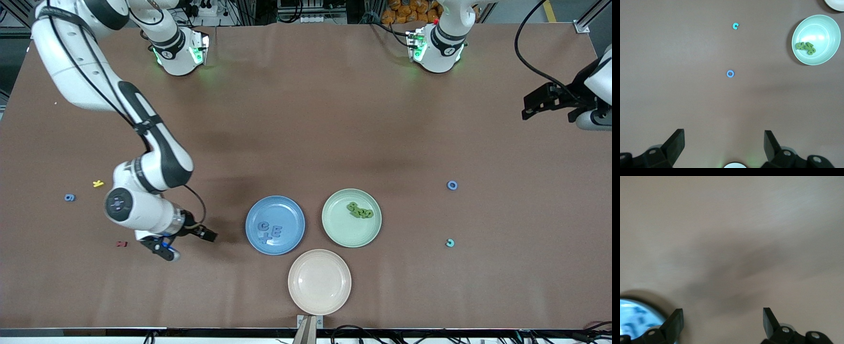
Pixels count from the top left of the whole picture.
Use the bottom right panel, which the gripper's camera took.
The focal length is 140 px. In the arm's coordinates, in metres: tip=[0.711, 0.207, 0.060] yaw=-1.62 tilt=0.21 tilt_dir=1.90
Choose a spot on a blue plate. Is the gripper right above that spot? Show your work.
Blue plate: at (637, 307)
Spot straight below the gripper: (733, 288)
Error right in the image: about -0.175 m
Error up in the image: about -0.039 m
Image right, in the arm's axes = (cos(yaw), sin(yaw)) = (cos(-1.62), sin(-1.62)) = (-0.049, -0.999)
Image up, in the arm's axes = (-sin(yaw), cos(yaw)) = (0.999, -0.049)
Move = error right * image right + error up * image up = -0.175 * (-0.049, -0.999) + (-0.039) * (0.999, -0.049) = (-0.030, 0.177) m
Goal = tip + move = (0.711, 0.207) + (-0.030, 0.177) = (0.681, 0.384) m
Length of the move = sqrt((-0.030)^2 + 0.177^2) = 0.180 m
Lined up (within 0.02 m)? 0.180 >= 0.02, so no
